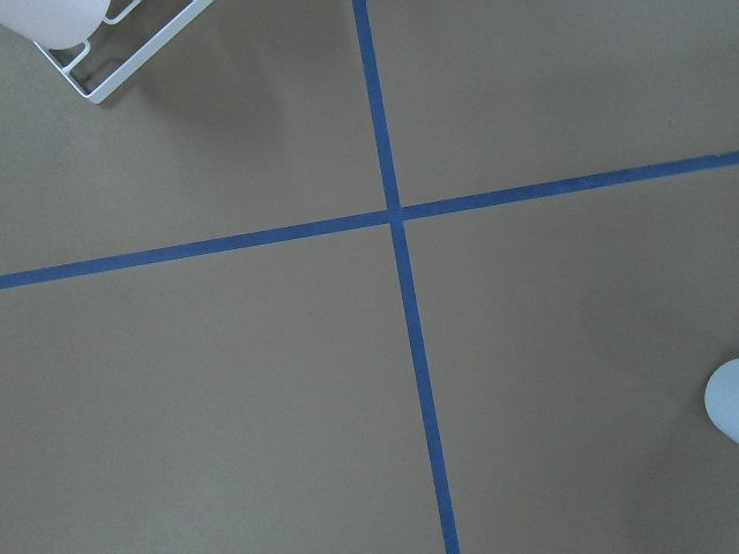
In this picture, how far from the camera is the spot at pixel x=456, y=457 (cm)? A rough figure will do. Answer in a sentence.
It's 39 centimeters away.
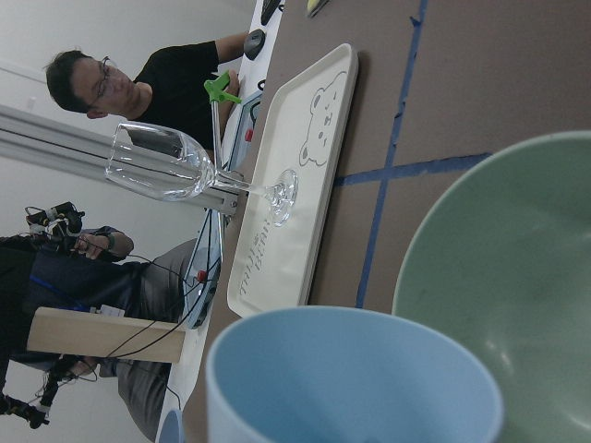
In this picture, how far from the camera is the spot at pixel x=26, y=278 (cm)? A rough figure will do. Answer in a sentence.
It's 110 centimeters away.
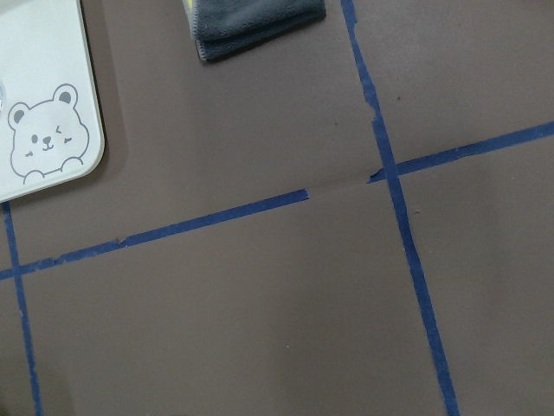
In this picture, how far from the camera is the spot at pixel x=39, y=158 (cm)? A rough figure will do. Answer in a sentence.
It's 42 centimeters away.
